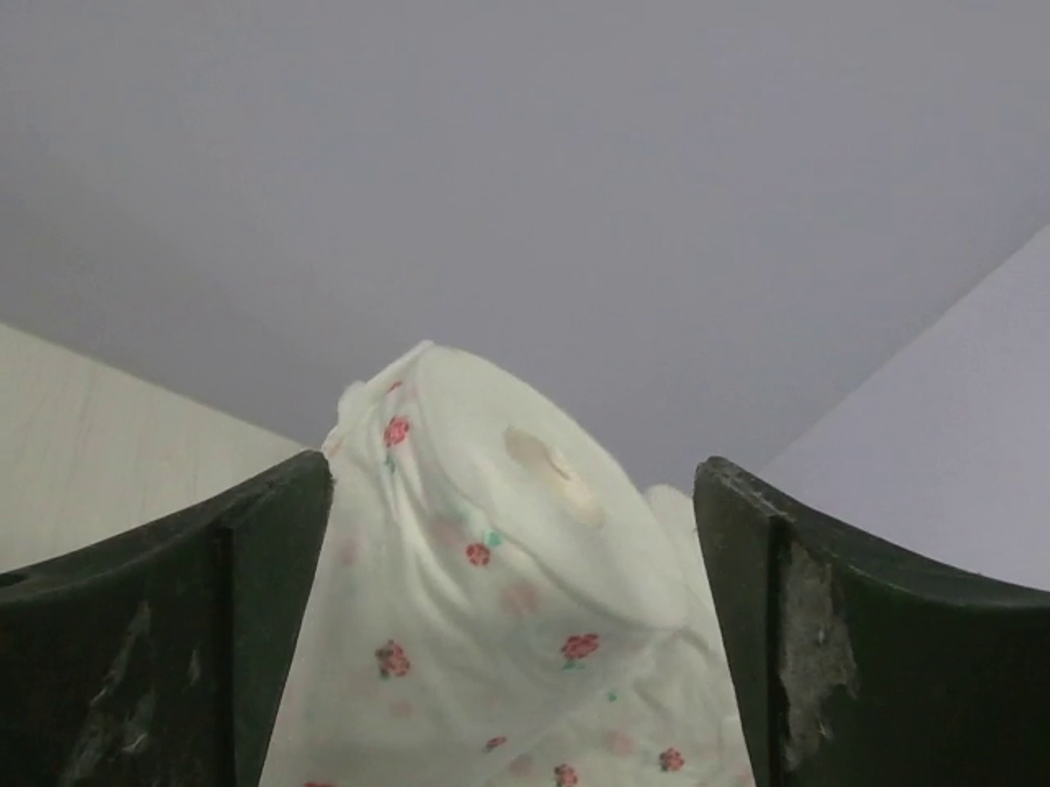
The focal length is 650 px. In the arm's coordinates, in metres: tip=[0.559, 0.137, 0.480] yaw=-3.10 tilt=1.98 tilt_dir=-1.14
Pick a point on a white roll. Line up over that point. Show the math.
White roll: at (497, 581)
Going straight down, the gripper lands at: (419, 570)
Error right in the image ≈ 0.015 m
Error up in the image ≈ -0.003 m
Image right, in the arm's axes = (cos(yaw), sin(yaw)) = (cos(-3.10), sin(-3.10)) = (-0.999, -0.042)
Image up, in the arm's axes = (-sin(yaw), cos(yaw)) = (0.042, -0.999)
Move = error right · image right + error up · image up = 0.015 · (-0.999, -0.042) + (-0.003) · (0.042, -0.999) = (-0.015, 0.002) m
Target = tip + move = (0.559, 0.137) + (-0.015, 0.002) = (0.544, 0.139) m
Length of the move = √((-0.015)² + 0.002²) = 0.015 m
Lined up to begin with (within 0.02 m)? 0.015 < 0.02, so yes
